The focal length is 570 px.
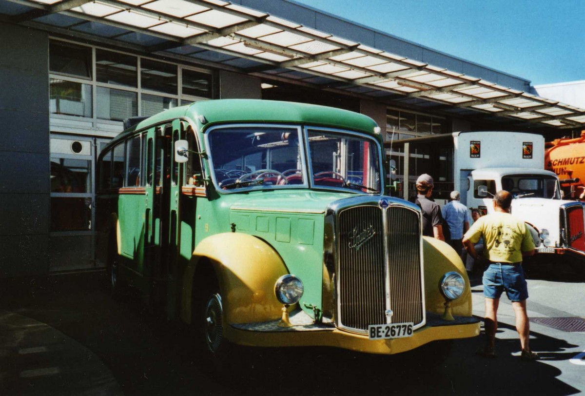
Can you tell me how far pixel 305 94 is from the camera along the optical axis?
57.9 feet

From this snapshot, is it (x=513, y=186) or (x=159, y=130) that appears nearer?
(x=159, y=130)

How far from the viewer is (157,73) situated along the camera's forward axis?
13648 millimetres

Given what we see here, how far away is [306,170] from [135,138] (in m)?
3.42

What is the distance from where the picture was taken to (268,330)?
4457 millimetres

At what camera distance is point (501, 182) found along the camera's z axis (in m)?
13.2

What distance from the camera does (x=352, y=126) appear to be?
659 centimetres

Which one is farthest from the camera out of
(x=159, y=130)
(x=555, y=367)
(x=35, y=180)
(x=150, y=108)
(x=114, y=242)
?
(x=150, y=108)

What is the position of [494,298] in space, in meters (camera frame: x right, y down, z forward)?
(2.09, 1.04, 5.94)

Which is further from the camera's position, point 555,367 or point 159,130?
point 159,130

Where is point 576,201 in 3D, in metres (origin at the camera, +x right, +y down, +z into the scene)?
(6.20, 0.07, 12.52)

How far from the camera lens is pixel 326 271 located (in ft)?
15.3

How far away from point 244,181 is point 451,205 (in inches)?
234

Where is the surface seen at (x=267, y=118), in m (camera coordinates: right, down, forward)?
(-0.27, -0.86, 6.21)

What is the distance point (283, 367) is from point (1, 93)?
829 centimetres

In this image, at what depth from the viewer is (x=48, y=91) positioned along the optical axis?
11.3 m

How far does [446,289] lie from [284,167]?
2.05 m

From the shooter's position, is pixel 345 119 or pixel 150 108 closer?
pixel 345 119

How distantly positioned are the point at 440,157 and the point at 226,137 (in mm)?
9665

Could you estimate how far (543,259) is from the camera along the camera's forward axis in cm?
1244

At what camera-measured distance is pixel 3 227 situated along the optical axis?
35.3 feet

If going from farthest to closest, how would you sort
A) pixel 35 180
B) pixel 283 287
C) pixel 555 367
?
1. pixel 35 180
2. pixel 555 367
3. pixel 283 287

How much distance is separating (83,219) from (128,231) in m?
4.52
